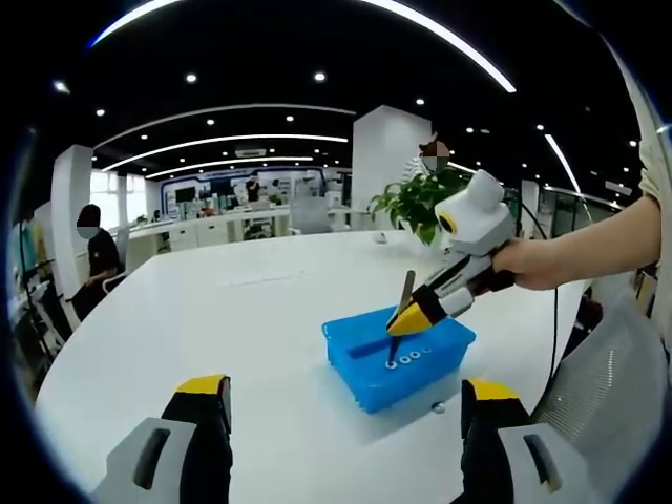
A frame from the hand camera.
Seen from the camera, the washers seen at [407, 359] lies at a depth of 27.7 cm.
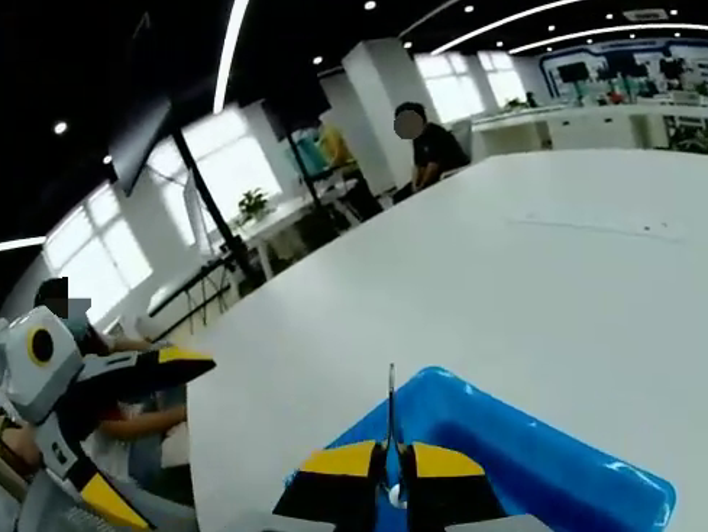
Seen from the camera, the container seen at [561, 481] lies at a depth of 10.0 cm.
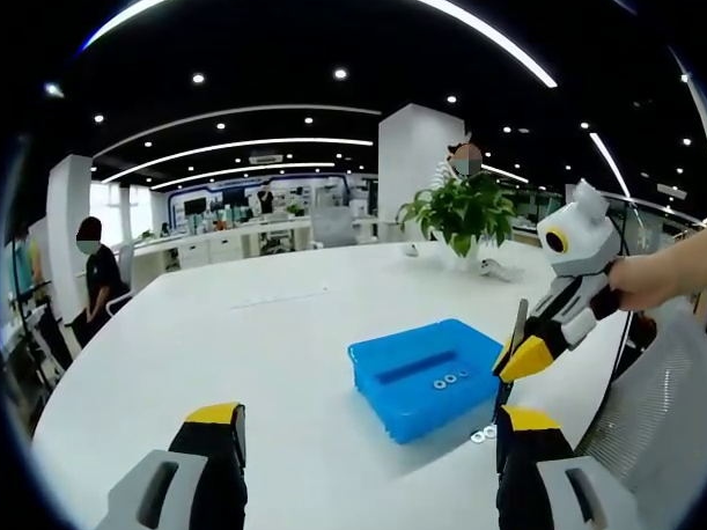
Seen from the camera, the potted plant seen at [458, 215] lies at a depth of 65.8 cm.
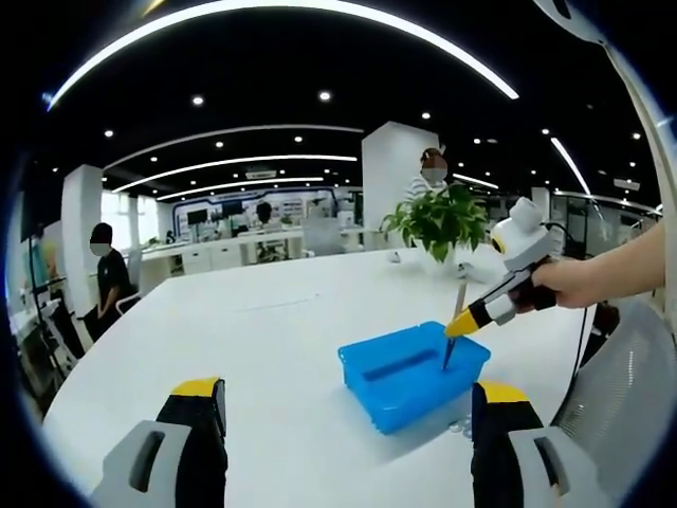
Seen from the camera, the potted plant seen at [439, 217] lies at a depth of 65.2 cm.
